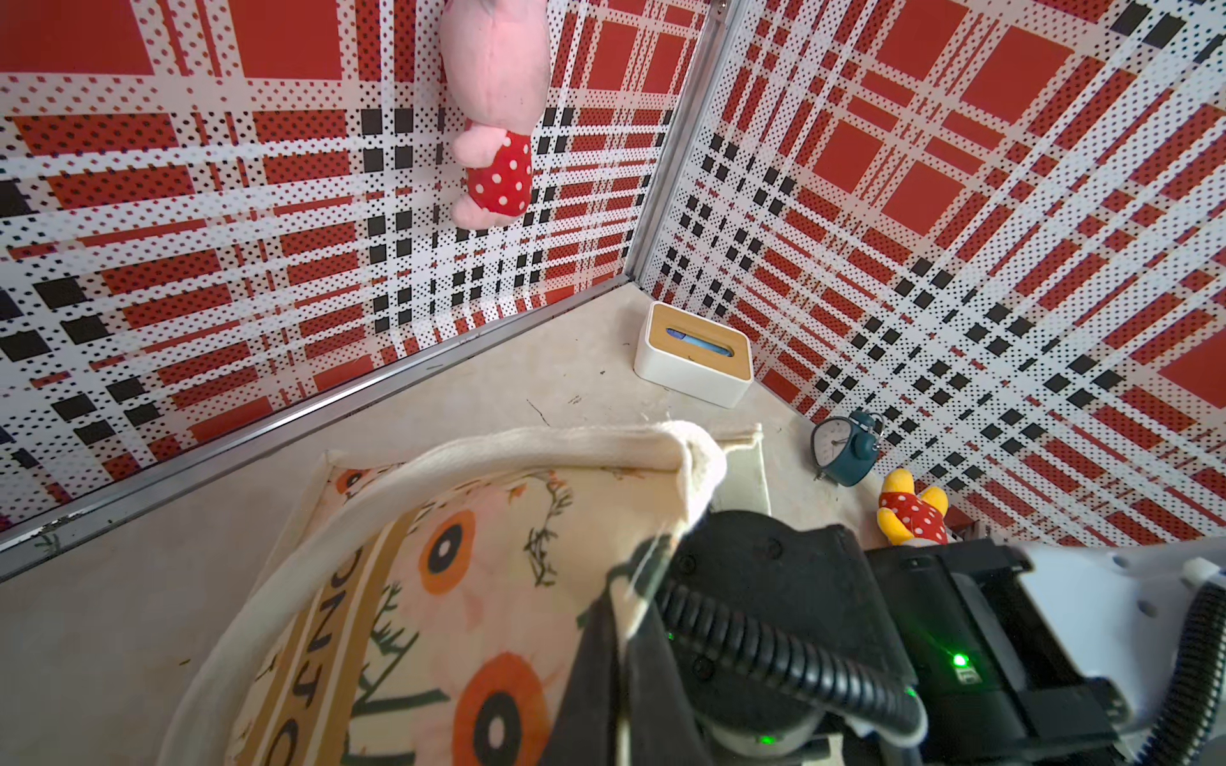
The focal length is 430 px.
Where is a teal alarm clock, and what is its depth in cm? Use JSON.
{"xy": [845, 437], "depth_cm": 62.6}
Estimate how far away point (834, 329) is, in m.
0.73
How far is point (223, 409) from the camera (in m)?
0.45
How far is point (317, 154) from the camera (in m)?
0.37
